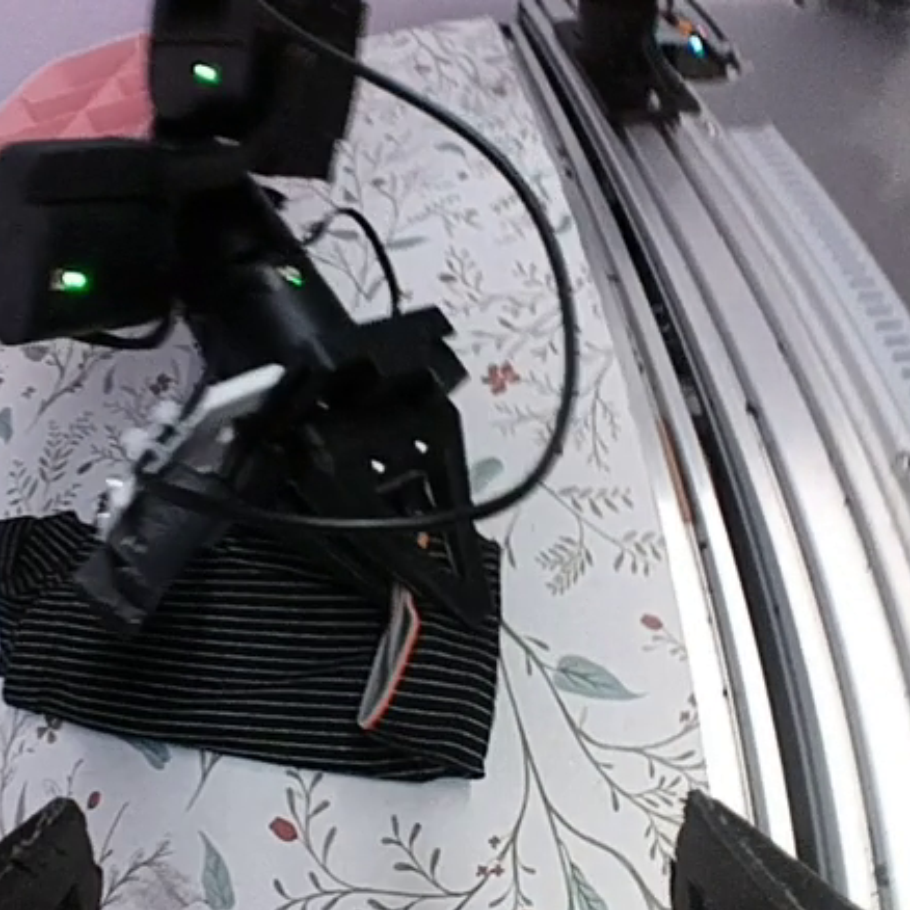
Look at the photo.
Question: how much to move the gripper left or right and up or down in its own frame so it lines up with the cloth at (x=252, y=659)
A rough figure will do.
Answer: 0.05m to the left, then 0.09m down

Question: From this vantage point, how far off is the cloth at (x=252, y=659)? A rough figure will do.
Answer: approximately 0.26m

